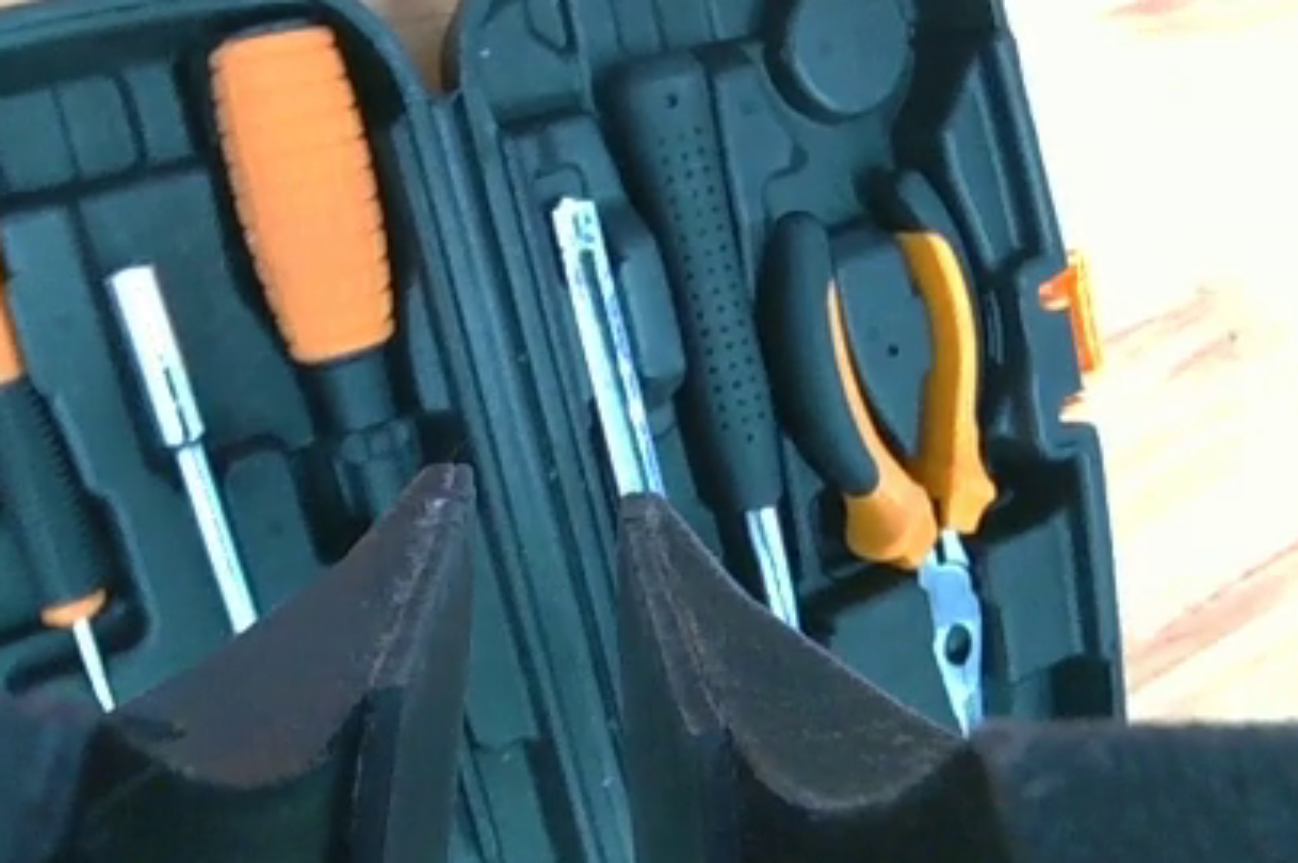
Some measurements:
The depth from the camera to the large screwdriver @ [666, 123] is 0.276m.
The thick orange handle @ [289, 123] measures 0.026m across.
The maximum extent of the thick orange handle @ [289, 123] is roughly 0.062m.
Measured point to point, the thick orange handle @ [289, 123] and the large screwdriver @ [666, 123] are 0.087m apart.
